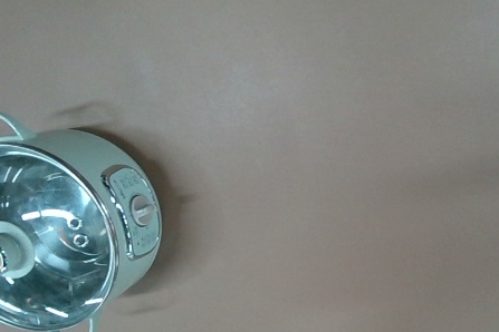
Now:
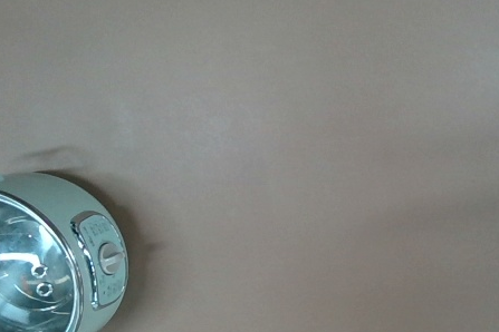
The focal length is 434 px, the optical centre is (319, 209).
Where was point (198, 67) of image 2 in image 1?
[216, 10]
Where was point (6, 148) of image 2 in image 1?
[38, 107]
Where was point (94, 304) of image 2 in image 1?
[129, 255]
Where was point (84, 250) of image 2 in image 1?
[116, 203]
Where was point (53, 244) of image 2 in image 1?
[89, 199]
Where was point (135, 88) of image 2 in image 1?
[155, 37]
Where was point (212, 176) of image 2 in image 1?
[238, 125]
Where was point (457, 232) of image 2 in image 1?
[495, 174]
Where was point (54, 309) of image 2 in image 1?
[96, 260]
